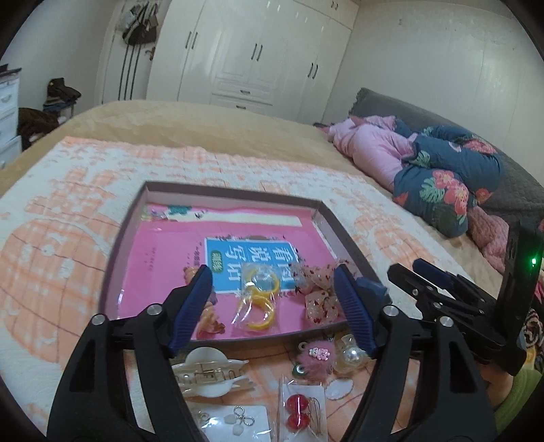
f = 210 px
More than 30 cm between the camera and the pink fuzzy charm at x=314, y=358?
No

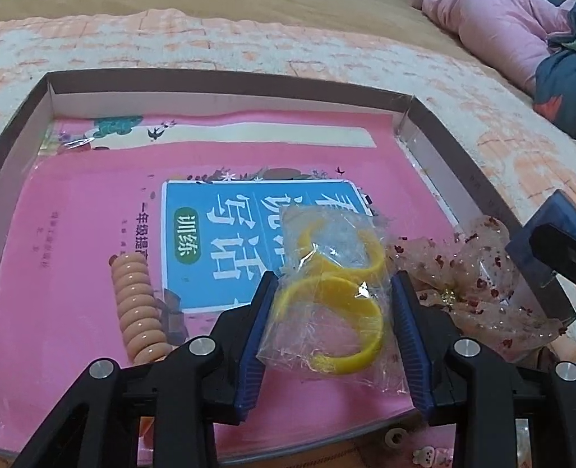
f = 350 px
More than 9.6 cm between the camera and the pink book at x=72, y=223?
Yes

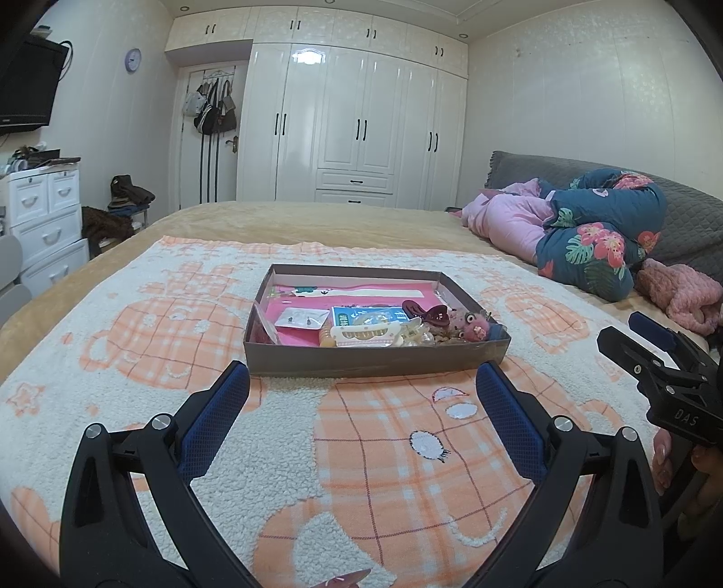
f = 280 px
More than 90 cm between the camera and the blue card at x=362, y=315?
No

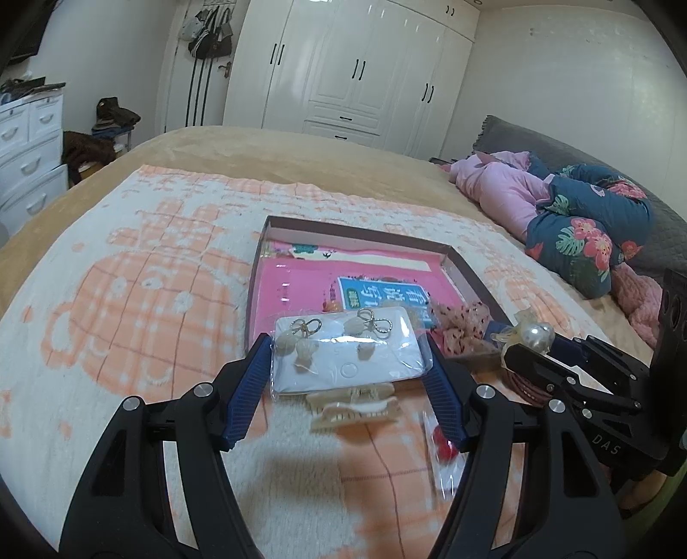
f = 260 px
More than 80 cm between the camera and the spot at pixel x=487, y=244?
No

